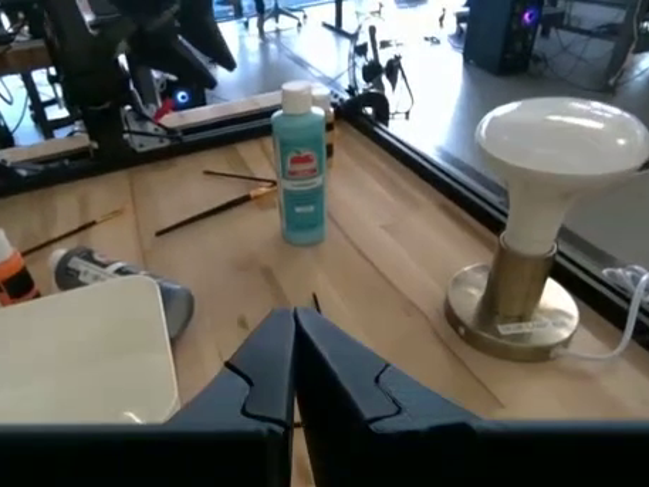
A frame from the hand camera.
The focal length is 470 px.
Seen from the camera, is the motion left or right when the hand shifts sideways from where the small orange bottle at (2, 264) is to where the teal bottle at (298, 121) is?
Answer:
right
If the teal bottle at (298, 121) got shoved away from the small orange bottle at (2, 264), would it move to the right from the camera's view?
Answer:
yes
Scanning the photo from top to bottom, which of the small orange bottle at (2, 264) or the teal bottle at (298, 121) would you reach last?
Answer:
the small orange bottle
